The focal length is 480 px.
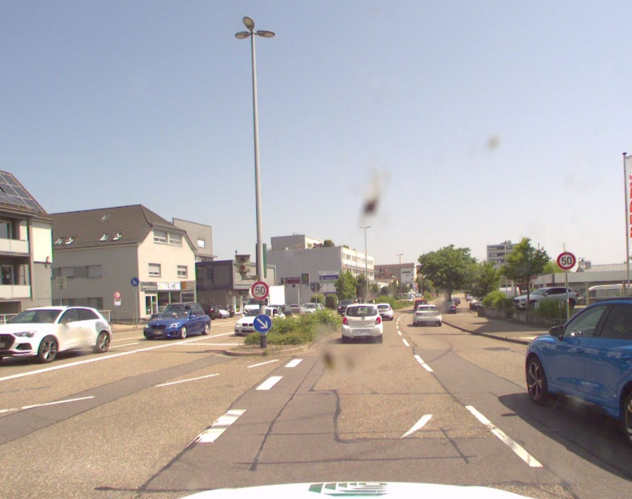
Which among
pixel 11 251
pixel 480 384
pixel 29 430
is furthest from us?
pixel 11 251

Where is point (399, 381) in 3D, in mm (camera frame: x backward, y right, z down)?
(-9100, 1642, 2548)

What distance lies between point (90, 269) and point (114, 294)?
8.95 metres

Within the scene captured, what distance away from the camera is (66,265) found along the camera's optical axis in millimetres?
50711

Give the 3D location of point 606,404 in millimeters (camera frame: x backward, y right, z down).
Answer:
(-4953, 3178, 1675)

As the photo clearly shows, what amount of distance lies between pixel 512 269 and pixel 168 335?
820 inches

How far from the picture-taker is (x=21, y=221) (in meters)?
36.2

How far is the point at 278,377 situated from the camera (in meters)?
9.99

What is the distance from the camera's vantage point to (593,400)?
17.1ft

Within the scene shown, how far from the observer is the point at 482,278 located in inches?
1764

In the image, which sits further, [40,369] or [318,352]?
[318,352]

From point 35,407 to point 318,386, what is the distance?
459 centimetres

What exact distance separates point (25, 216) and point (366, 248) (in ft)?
114

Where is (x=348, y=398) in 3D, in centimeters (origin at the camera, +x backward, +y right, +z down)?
(-764, 54, 242)

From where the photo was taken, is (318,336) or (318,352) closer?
(318,352)

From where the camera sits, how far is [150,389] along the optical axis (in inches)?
345

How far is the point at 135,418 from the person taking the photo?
6.50 metres

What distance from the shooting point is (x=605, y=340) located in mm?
5221

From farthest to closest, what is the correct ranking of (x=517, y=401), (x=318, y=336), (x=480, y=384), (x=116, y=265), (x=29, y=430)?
1. (x=116, y=265)
2. (x=318, y=336)
3. (x=480, y=384)
4. (x=517, y=401)
5. (x=29, y=430)

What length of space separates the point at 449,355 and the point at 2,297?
3130 cm

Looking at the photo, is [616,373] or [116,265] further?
[116,265]

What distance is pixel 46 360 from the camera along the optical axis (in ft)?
44.3

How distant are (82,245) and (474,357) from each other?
153 ft
